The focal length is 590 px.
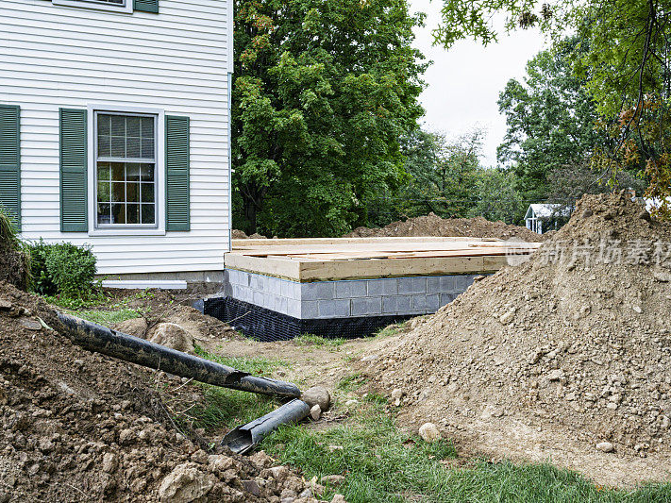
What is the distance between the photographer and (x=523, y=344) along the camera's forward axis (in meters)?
4.38

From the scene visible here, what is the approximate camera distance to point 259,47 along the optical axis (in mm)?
16912

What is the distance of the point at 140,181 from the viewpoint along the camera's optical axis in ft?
30.7

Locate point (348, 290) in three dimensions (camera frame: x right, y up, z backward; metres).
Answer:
(0.15, -0.45, -6.81)

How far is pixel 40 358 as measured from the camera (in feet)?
9.85

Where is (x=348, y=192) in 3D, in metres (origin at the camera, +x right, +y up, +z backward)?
(0.39, 1.73, -17.33)

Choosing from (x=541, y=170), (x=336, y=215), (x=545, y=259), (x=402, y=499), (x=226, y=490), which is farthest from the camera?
(x=541, y=170)

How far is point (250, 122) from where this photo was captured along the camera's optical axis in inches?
642

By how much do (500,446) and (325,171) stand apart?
1441 cm

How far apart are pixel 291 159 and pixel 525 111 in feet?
73.5

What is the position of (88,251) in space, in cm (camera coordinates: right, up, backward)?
(-370, 0, -880)

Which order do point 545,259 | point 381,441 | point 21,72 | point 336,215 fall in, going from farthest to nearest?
point 336,215 > point 21,72 > point 545,259 > point 381,441

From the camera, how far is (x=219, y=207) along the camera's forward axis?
9888mm

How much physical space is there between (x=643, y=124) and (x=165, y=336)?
212 inches

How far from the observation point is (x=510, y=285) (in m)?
5.14

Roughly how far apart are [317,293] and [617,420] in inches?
144

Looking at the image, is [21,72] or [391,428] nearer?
[391,428]

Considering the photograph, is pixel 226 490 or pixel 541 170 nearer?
pixel 226 490

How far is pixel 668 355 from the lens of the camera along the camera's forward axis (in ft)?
13.2

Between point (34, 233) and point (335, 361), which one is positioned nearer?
point (335, 361)

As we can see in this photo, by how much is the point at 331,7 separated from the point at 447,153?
13.1 metres

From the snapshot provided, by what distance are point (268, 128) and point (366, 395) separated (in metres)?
12.6

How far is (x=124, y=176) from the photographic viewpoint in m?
9.30
